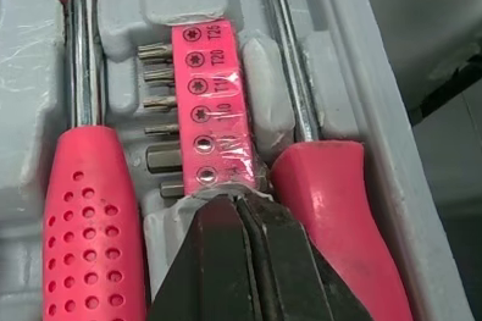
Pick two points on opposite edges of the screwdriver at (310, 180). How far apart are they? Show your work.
Real span ≈ 1.9 cm
Endpoints: (276, 191), (362, 165)
Span in pixels = √((362 - 276)² + (191 - 165)²) = 90 px
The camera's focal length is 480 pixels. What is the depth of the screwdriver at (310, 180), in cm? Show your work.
Depth = focal length · real span / span in pixels = 480 · 1.9 / 90 = 10.1 cm
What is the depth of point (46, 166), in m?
0.111
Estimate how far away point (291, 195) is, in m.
0.103
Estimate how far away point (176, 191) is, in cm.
10.5
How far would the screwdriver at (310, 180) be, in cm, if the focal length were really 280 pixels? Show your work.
Depth = focal length · real span / span in pixels = 280 · 1.9 / 90 = 5.9 cm
